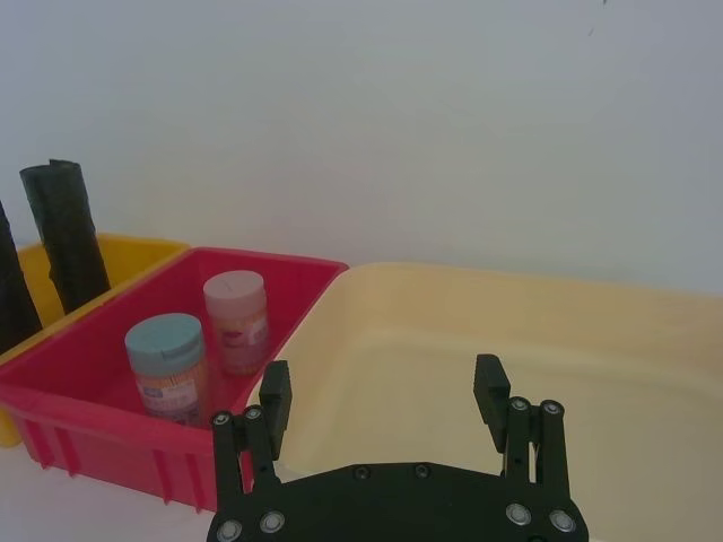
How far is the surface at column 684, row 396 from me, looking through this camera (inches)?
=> 13.8
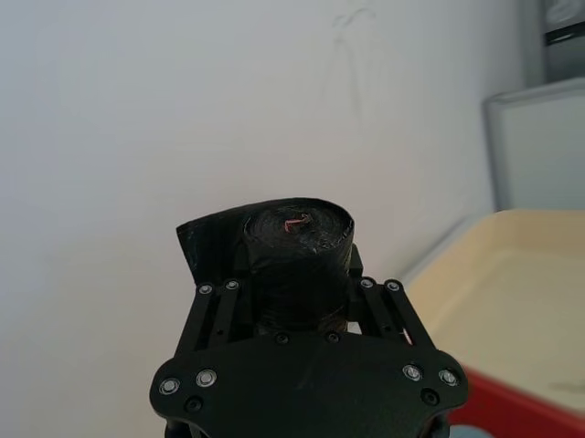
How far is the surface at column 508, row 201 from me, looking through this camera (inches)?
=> 31.2
